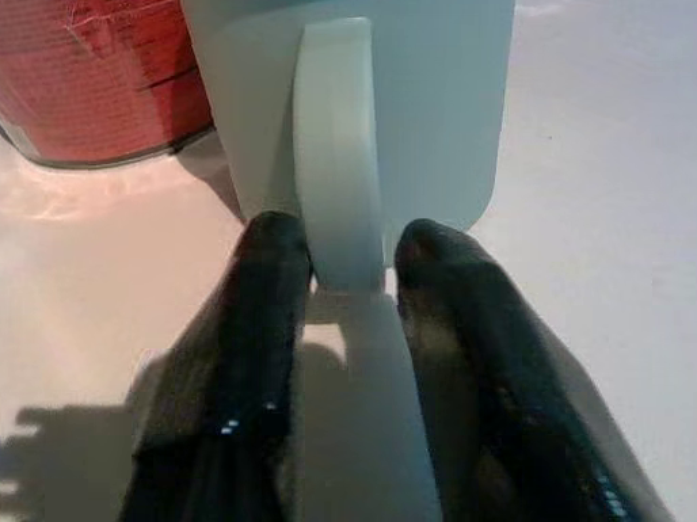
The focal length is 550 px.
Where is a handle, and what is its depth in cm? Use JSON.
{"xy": [334, 91], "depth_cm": 9.1}
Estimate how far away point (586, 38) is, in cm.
22.9
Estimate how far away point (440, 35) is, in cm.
11.0
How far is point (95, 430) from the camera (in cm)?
12.1
